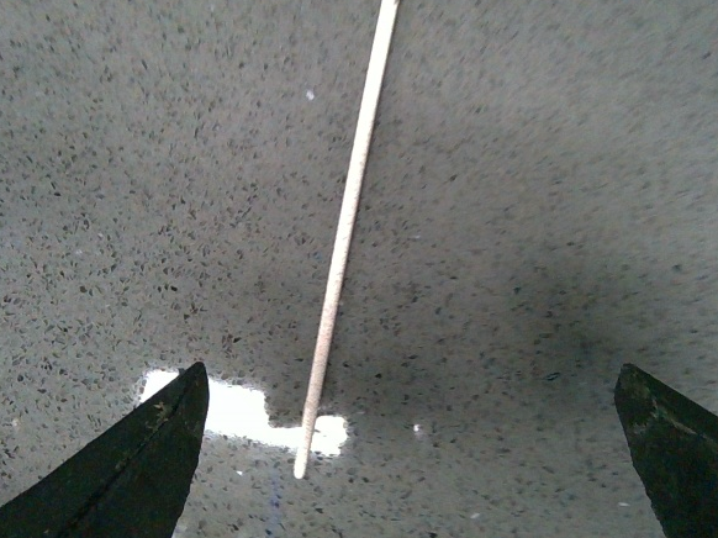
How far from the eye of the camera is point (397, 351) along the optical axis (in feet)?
0.652

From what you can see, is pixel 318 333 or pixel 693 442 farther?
pixel 318 333

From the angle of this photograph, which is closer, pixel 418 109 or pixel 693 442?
pixel 693 442

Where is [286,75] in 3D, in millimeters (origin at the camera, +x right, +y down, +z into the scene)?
(-31, -83, 210)

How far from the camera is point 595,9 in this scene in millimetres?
210

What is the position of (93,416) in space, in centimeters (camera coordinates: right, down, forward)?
(-10.8, 6.0, 19.8)

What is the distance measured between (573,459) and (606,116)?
0.142 m

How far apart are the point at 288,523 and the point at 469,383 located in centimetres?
9.1

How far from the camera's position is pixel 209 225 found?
8.06 inches

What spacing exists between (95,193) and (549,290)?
0.635ft

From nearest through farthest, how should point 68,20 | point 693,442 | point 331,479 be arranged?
1. point 693,442
2. point 331,479
3. point 68,20

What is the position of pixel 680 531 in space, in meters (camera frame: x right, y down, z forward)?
(0.055, 0.045, 0.083)

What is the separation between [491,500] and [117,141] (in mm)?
214

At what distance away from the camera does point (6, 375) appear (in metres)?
0.201

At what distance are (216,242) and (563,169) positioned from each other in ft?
0.484

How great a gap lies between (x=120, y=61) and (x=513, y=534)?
0.257m

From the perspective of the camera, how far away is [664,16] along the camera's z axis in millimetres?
209

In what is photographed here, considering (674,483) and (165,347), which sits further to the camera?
(165,347)

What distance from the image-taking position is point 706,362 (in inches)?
7.71

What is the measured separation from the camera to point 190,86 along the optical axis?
21.1 centimetres

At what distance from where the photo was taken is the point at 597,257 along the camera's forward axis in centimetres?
20.1

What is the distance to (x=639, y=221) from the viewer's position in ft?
0.661

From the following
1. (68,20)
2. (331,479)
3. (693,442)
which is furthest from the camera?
(68,20)
